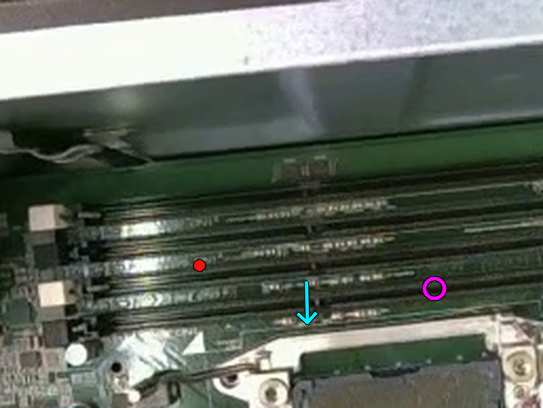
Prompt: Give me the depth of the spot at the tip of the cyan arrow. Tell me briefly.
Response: Looks like 23.8 cm.

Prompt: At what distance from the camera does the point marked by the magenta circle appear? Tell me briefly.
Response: Depth: 23.3 cm.

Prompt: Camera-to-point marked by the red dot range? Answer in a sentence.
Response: I'd estimate 24.2 cm.

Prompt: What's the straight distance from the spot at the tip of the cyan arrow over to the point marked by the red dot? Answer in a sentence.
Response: It comes to 3.5 cm.

